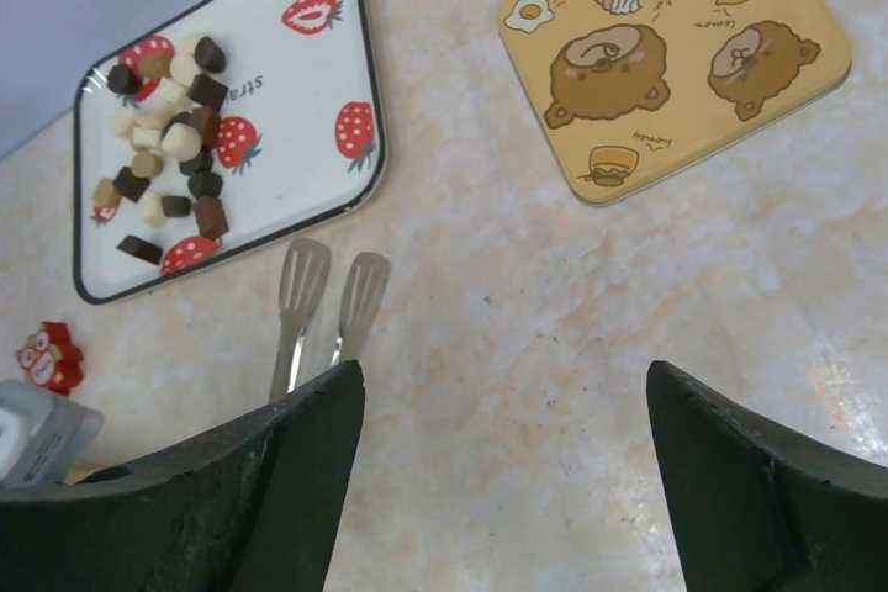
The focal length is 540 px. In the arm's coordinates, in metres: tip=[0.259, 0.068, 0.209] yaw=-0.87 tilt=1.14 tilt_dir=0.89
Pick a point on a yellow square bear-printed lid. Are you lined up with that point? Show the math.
Yellow square bear-printed lid: pixel (659, 77)
Spot straight below the gripper: (628, 402)
Error right in the image ≈ 0.033 m
Error up in the image ≈ 0.205 m
Image right, in the arm's axes = (cos(yaw), sin(yaw)) = (cos(-0.87), sin(-0.87)) = (0.645, -0.764)
Image up, in the arm's axes = (-sin(yaw), cos(yaw)) = (0.764, 0.645)
Move = error right × image right + error up × image up = 0.033 × (0.645, -0.764) + 0.205 × (0.764, 0.645) = (0.178, 0.107) m
Goal = tip + move = (0.259, 0.068) + (0.178, 0.107) = (0.437, 0.175) m
Distance to move = √(0.178² + 0.107²) = 0.208 m
Lined up (within 0.02 m)? 0.208 ≥ 0.02, so no
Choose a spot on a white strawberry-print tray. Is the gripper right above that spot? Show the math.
White strawberry-print tray: pixel (299, 151)
Spot straight below the gripper: (628, 402)
Error right in the image ≈ -0.265 m
Error up in the image ≈ 0.212 m
Image right, in the arm's axes = (cos(yaw), sin(yaw)) = (cos(-0.87), sin(-0.87)) = (0.645, -0.764)
Image up, in the arm's axes = (-sin(yaw), cos(yaw)) = (0.764, 0.645)
Move = error right × image right + error up × image up = -0.265 × (0.645, -0.764) + 0.212 × (0.764, 0.645) = (-0.009, 0.339) m
Goal = tip + move = (0.259, 0.068) + (-0.009, 0.339) = (0.250, 0.407) m
Distance to move = √((-0.009)² + 0.339²) = 0.339 m
Lined up (within 0.02 m)? 0.339 ≥ 0.02, so no
